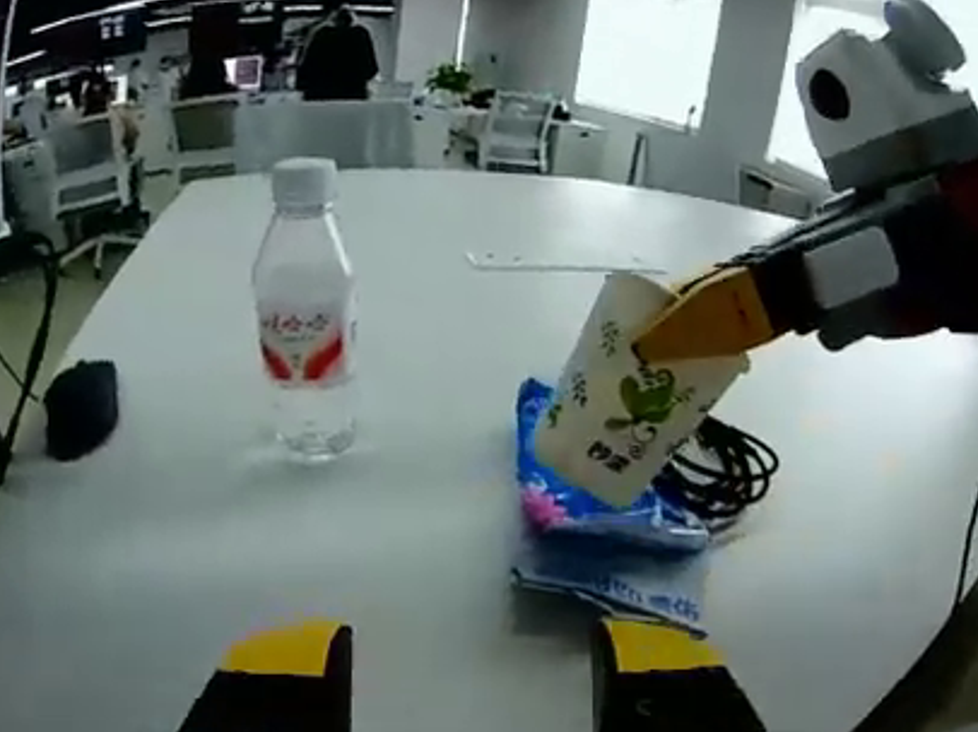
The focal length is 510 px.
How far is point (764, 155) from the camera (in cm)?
243.6
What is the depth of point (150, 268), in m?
0.518
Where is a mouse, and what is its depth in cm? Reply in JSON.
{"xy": [85, 391], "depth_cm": 28.3}
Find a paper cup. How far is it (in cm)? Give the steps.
Pixel: (615, 420)
Endpoints: (573, 349), (684, 442)
Apparent size = √((684 - 573)² + (442 - 349)²) = 145 px
Actual size ≈ 5.7 cm
Distance from the camera = focal length × actual size / apparent size = 510 × 5.7 / 145 = 20.0 cm
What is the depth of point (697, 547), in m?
0.255
